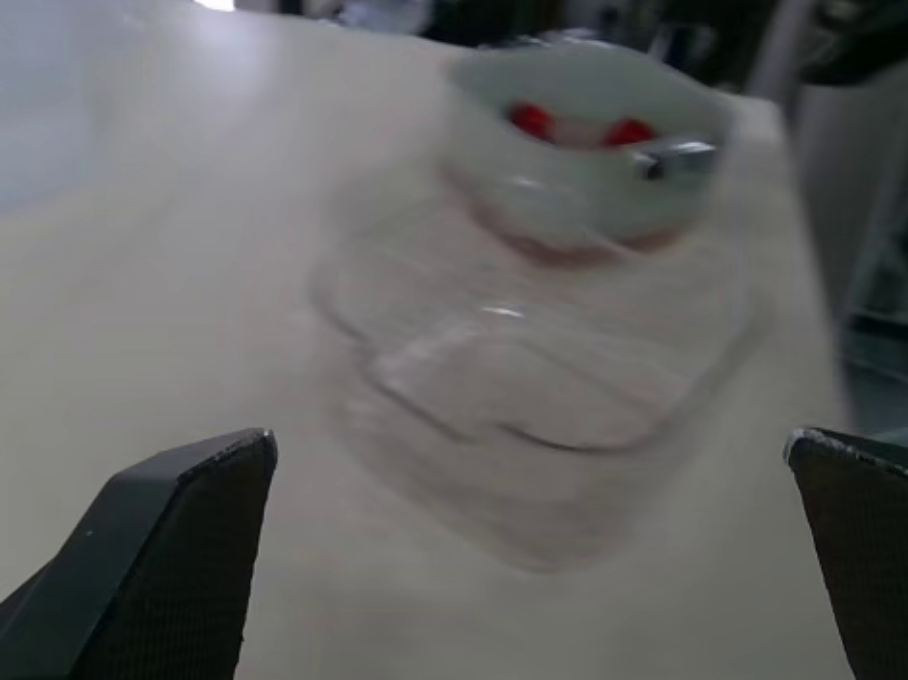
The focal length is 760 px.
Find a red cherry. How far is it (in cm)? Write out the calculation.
Location: (542, 118)
Endpoints: (512, 110), (553, 130)
Apparent span = √((553 - 512)² + (130 - 110)²) = 46 px
True span ≈ 3.1 cm
Depth = focal length × true span / apparent span = 760 × 3.1 / 46 = 51.2 cm
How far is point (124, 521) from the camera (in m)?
0.068
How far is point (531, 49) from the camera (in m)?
0.506
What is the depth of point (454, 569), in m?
0.285
